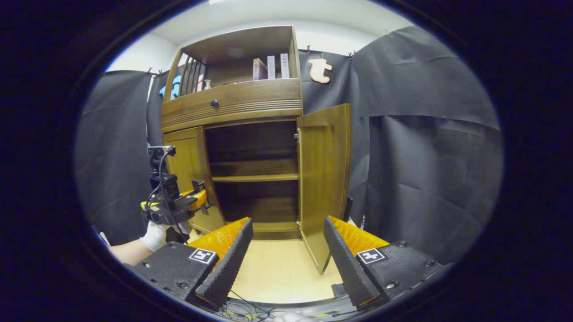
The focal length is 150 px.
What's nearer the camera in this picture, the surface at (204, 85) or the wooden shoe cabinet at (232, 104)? The wooden shoe cabinet at (232, 104)
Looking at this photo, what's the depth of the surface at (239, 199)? Approximately 87.9 cm
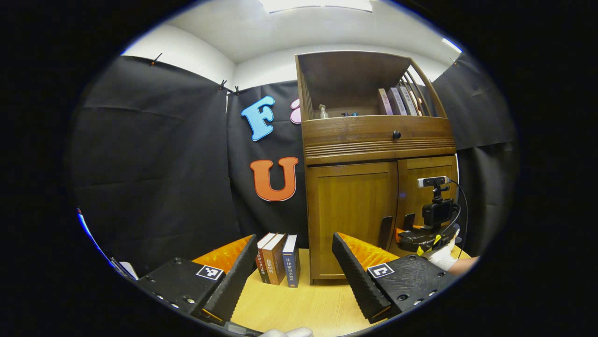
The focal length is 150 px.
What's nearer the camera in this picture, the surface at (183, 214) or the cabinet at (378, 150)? The cabinet at (378, 150)
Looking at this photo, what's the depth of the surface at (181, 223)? Approximately 59.7 cm
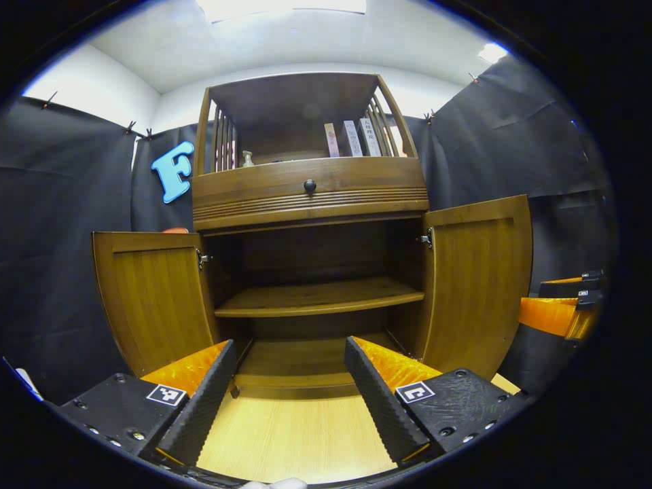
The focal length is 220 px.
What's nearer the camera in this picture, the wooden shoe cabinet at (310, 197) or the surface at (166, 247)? The surface at (166, 247)
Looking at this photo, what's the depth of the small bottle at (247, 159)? Approximately 79.8 cm
